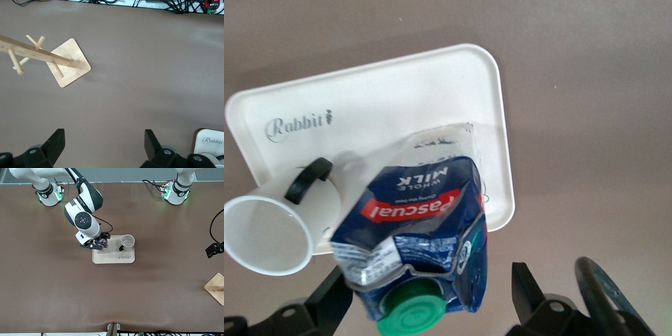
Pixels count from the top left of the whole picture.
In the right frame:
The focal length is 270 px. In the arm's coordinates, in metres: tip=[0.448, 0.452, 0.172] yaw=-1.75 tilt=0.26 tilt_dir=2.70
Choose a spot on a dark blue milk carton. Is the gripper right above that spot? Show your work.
Dark blue milk carton: pixel (423, 235)
Going straight down, the gripper lands at: (449, 166)
Offset right in the picture ≈ 0.003 m
Offset up in the picture ≈ 0.050 m, ignoring height (the point only appears below the landing spot because of the viewpoint)
Picture right, in the arm's axes = (cos(yaw), sin(yaw)) = (cos(-1.75), sin(-1.75)) = (-0.178, -0.984)
Picture up, in the arm's axes = (-sin(yaw), cos(yaw)) = (0.984, -0.178)
Move = offset right × picture right + offset up × picture up = 0.003 × (-0.178, -0.984) + 0.050 × (0.984, -0.178) = (0.049, -0.012) m
New position = tip + move = (0.448, 0.452) + (0.049, -0.012) = (0.497, 0.440) m
Length of the move = √(0.049² + (-0.012)²) = 0.050 m
Lined up (within 0.02 m)? 0.050 ≥ 0.02, so no
